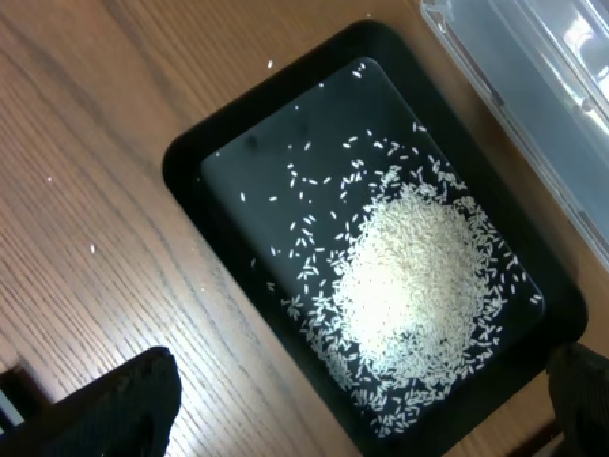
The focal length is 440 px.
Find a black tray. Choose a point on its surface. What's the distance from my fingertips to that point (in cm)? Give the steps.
Where the fingertips would meet: at (357, 369), depth ≈ 9.5 cm
Black tray: at (292, 112), depth ≈ 32.9 cm
Ahead = object depth − fingertip depth = 32.9 − 9.5 = 23.4 cm
Right of the fingertips ≈ -5.0 cm
Down from the fingertips ≈ -10.9 cm
Total distance = √(ahead² + right² + down²) = √(23.4² + (-5.0)² + (-10.9)²) = 26.3 cm
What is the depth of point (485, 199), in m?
0.340
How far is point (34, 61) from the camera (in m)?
0.309
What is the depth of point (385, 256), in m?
0.331
